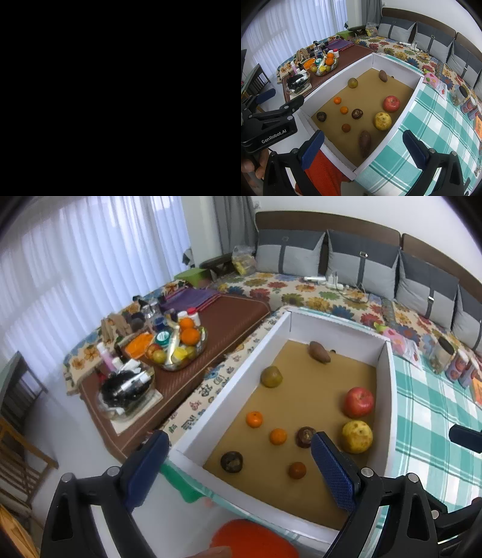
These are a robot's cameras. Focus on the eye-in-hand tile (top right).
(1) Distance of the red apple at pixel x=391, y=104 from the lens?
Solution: Approx. 332 mm.
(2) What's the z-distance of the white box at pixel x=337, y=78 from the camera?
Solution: Approx. 375 mm.
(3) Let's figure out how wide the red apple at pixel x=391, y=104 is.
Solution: Approx. 67 mm.
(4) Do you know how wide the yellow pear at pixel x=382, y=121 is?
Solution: Approx. 61 mm.
